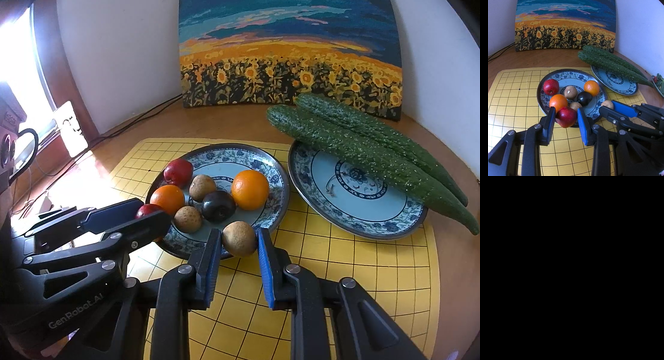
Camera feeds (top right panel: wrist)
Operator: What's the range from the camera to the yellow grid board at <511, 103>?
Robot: That's 0.157m.
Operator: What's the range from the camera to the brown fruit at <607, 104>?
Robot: That's 0.135m.
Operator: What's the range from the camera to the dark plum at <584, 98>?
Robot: That's 0.158m.
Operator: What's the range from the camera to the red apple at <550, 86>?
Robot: That's 0.161m.
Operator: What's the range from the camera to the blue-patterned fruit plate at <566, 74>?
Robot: That's 0.224m.
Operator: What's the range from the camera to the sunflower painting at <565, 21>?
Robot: That's 0.298m.
